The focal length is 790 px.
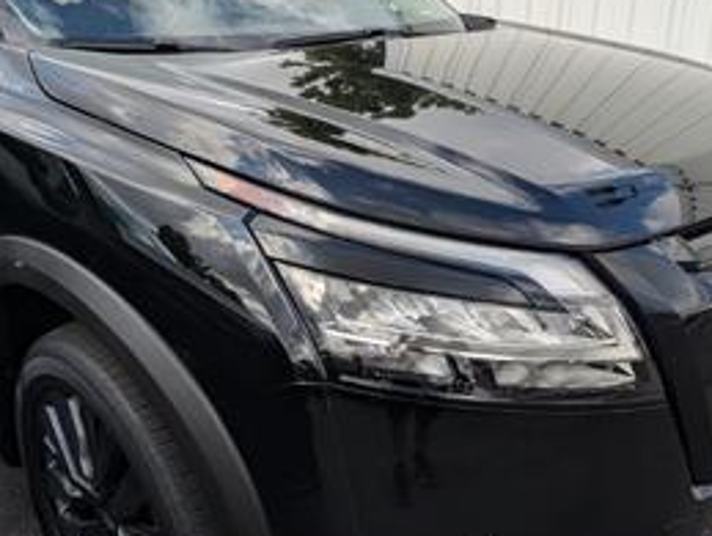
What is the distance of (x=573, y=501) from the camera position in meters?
1.13

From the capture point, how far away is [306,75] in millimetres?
1596

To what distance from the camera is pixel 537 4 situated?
5849mm

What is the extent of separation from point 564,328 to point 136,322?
714 mm

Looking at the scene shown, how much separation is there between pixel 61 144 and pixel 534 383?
0.97 meters

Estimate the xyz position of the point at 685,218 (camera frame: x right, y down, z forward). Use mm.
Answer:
(525, -81, 1224)

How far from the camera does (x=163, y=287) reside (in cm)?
130

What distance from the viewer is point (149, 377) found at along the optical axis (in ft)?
4.40

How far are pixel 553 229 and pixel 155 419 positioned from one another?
0.76 m

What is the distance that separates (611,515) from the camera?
1.15 m

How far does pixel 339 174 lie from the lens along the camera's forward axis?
1195 millimetres

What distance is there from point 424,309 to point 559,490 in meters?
0.32

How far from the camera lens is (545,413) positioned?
1.10 m

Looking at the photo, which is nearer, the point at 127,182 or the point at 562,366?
the point at 562,366

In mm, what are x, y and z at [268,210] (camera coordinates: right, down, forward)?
(-131, -90, 1199)

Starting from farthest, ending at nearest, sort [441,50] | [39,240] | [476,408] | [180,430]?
[441,50] → [39,240] → [180,430] → [476,408]

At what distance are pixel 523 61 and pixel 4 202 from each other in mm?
1220

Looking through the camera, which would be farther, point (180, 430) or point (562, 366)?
point (180, 430)

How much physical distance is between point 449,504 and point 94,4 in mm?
1357

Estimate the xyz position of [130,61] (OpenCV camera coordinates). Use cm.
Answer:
(-45, -42, 159)

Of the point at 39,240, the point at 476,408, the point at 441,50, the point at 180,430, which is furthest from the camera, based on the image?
the point at 441,50

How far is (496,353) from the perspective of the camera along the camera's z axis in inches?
43.4

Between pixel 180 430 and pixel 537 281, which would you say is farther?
pixel 180 430
